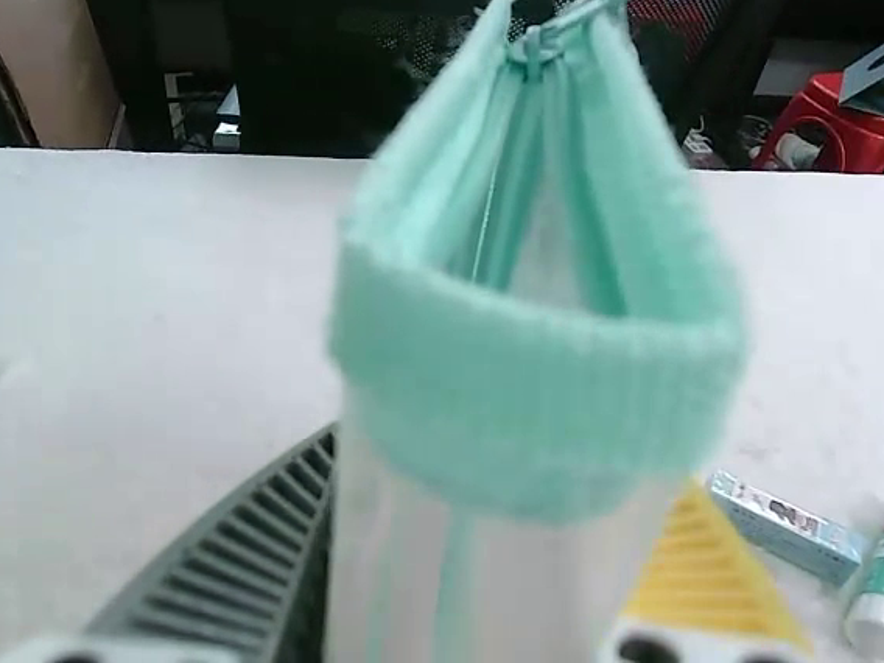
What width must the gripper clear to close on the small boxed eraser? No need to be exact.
About 2 cm
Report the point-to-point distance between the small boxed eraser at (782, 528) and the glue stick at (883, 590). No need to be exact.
About 4 cm
